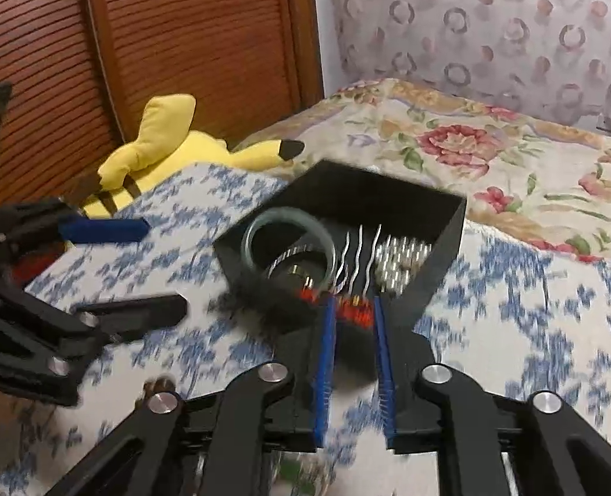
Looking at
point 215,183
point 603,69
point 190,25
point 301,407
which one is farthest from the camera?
point 603,69

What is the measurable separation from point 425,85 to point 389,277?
6.593 ft

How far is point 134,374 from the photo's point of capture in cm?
23.0

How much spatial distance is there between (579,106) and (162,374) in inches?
82.31

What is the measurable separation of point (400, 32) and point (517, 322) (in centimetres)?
205.2

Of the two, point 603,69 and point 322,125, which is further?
point 603,69

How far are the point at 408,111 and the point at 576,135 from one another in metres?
0.62

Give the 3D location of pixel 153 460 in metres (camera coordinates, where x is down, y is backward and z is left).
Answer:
(0.042, -0.057, 0.031)

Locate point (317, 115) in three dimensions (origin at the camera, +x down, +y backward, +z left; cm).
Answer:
(-44.7, -115.9, -3.3)

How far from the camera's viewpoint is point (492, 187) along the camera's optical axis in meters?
0.78

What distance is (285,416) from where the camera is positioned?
0.07 m

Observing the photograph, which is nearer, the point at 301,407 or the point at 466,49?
the point at 301,407

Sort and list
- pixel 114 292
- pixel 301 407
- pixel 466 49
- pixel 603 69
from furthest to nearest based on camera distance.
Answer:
1. pixel 466 49
2. pixel 603 69
3. pixel 114 292
4. pixel 301 407

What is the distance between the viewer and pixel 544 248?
59.5 centimetres

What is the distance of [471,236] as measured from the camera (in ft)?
0.91

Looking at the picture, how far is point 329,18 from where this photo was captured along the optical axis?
6.308ft

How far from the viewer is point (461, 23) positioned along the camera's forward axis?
4.966ft

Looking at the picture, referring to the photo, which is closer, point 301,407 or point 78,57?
point 301,407

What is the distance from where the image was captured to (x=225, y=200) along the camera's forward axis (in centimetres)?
38.2

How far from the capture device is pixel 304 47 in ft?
4.18

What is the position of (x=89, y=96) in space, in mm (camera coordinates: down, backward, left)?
(-357, -724, 560)

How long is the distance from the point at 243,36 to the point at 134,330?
1.14 metres

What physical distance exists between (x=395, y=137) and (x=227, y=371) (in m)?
0.97
